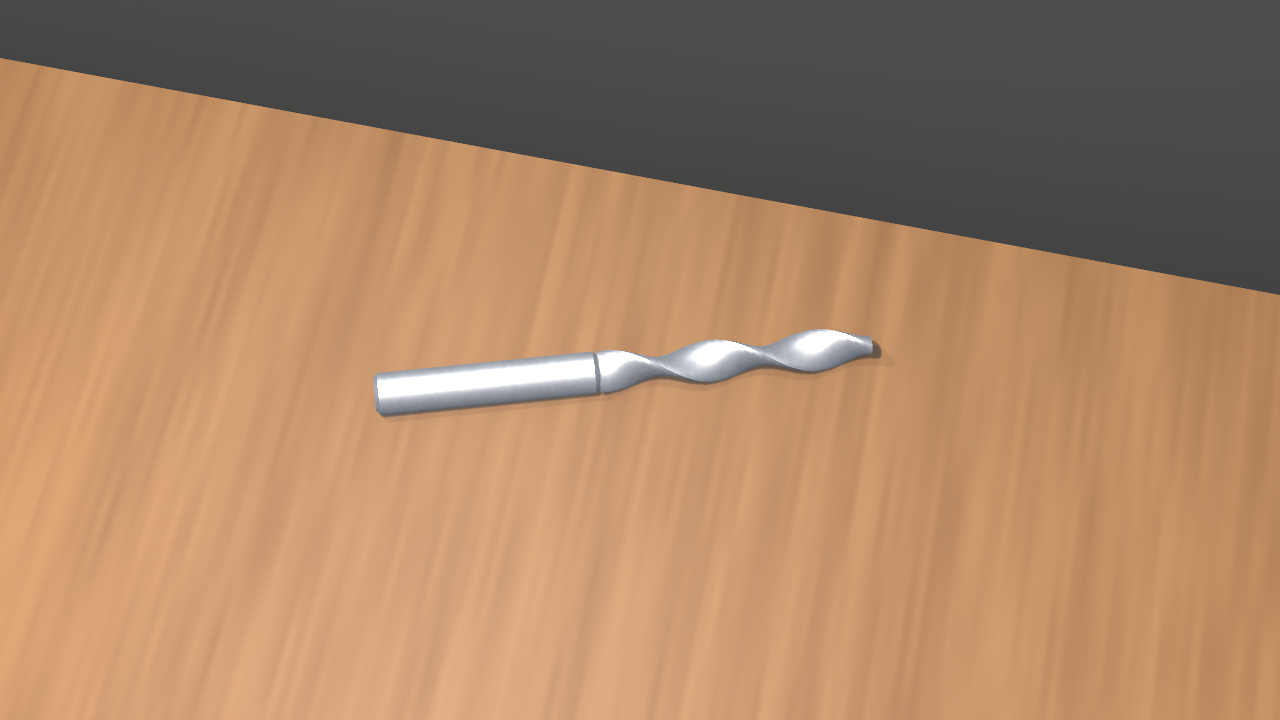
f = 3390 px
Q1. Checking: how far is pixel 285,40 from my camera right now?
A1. 22.0 inches

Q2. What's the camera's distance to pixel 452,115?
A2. 22.2 inches

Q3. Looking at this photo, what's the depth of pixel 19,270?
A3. 21.8 inches

